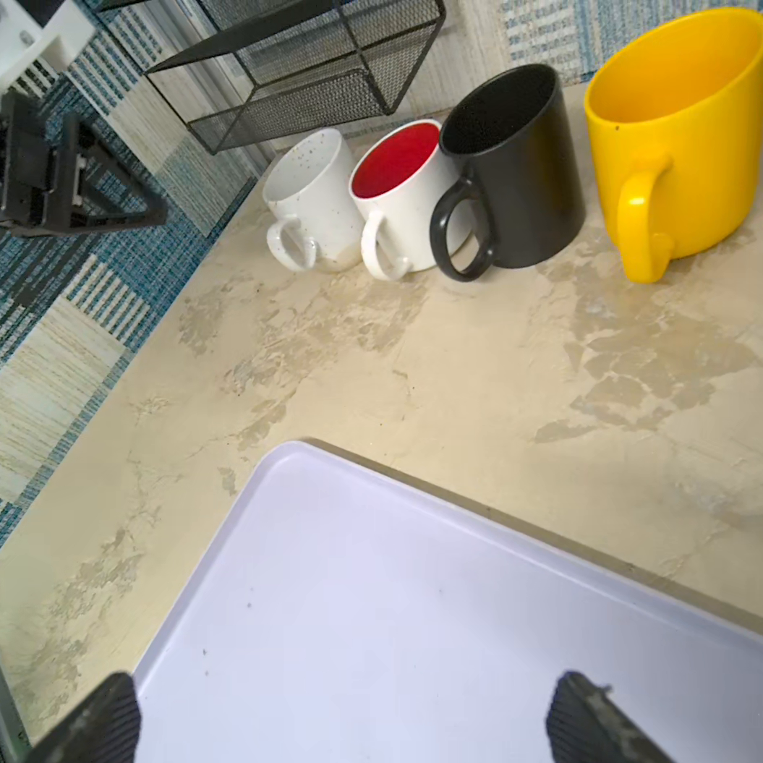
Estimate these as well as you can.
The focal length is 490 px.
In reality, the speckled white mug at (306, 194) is 77 millimeters wide.
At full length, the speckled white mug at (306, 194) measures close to 121 millimeters.
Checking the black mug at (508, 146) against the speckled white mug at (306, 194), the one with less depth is the black mug.
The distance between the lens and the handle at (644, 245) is 256 millimeters.
